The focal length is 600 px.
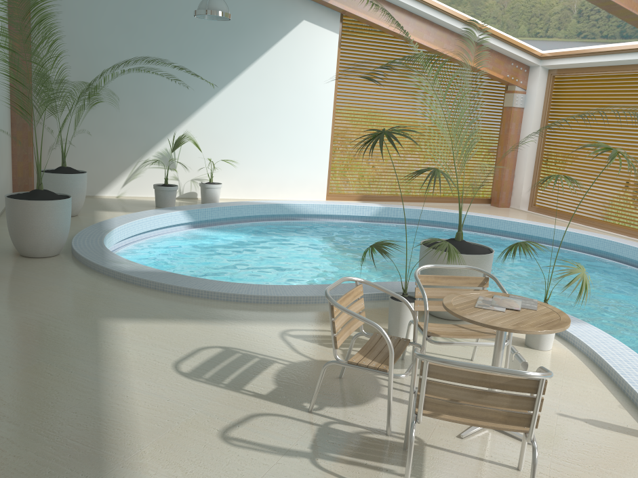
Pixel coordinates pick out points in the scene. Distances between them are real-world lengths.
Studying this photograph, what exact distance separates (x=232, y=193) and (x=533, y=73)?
6850 mm

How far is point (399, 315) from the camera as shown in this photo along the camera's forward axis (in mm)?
4787

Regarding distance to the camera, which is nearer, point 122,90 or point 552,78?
point 122,90

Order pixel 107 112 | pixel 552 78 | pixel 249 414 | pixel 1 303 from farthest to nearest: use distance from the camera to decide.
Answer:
pixel 552 78
pixel 107 112
pixel 1 303
pixel 249 414

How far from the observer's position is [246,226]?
1038 centimetres

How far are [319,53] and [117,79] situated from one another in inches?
148

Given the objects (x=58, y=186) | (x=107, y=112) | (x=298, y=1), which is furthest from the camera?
(x=298, y=1)

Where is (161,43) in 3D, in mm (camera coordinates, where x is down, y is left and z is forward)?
(-3426, 2768, 10488)

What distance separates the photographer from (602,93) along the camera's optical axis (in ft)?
38.5

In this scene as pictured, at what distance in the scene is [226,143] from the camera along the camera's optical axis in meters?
11.3

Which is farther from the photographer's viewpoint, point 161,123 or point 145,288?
point 161,123

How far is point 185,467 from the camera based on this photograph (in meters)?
2.92

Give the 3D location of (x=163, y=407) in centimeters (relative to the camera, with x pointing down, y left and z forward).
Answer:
(98, 90, 348)

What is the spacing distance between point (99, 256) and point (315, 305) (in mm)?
2470

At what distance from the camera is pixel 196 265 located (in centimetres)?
763

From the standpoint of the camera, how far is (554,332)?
3.15 m

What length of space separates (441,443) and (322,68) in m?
9.40

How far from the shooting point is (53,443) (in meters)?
3.04

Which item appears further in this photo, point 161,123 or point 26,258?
point 161,123

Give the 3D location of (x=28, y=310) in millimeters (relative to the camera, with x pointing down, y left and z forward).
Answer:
(580, 2355, 4854)

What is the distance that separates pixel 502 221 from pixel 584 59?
11.5ft

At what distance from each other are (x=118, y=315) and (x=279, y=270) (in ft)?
9.85

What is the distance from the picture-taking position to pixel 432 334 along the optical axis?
13.1ft
